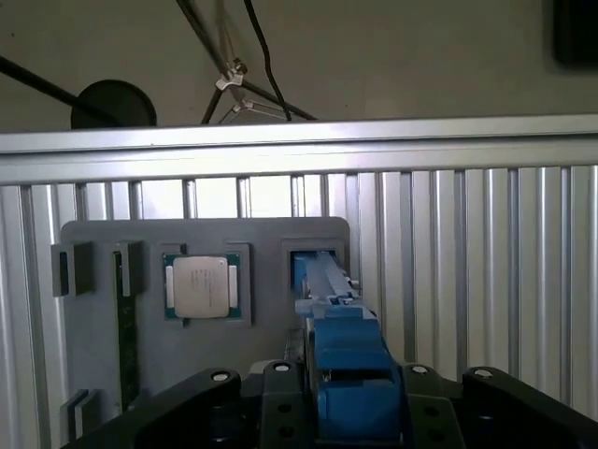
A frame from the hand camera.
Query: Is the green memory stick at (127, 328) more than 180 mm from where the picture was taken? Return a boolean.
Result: true
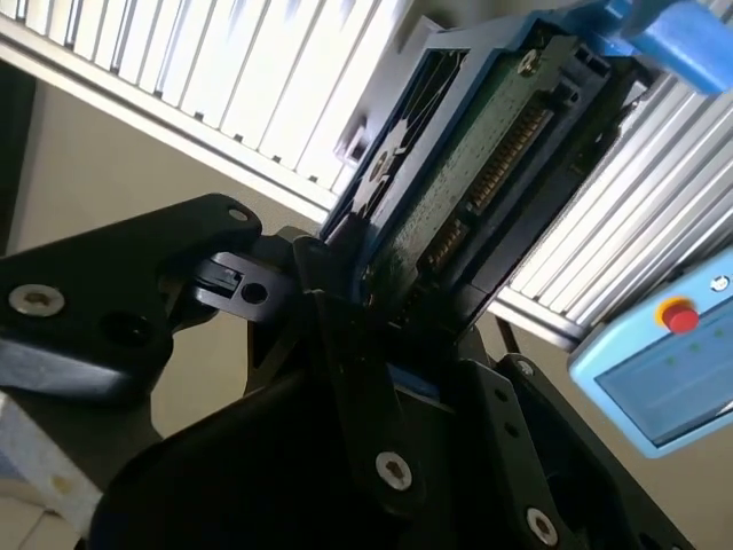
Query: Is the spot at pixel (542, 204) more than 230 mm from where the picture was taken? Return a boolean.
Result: false
